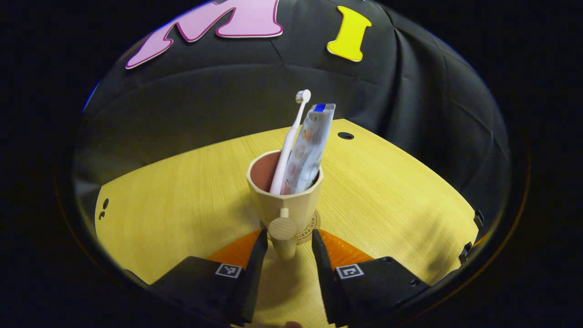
Operator: Give the 3D distance separating pixel [244, 84] and the beige cup at [291, 200]. I need it in millimetres. Number only.
Robot: 311
Operator: Give the 3D distance separating the white toothbrush at [291, 136] and the round coaster at [314, 225]. I need it in millimetres. Number only.
Robot: 140
Operator: Give the 3D distance separating pixel [367, 79] and the toothpaste tube at [309, 145]. I need it in millimetres. Number only.
Robot: 523
Operator: Give the 3D distance separating pixel [207, 113] and pixel [317, 162]. I need it in millimetres. Number only.
Robot: 298
Operator: Give the 3D distance separating pixel [258, 177] and pixel [182, 209]. I need it in millimetres. Number only.
Robot: 168
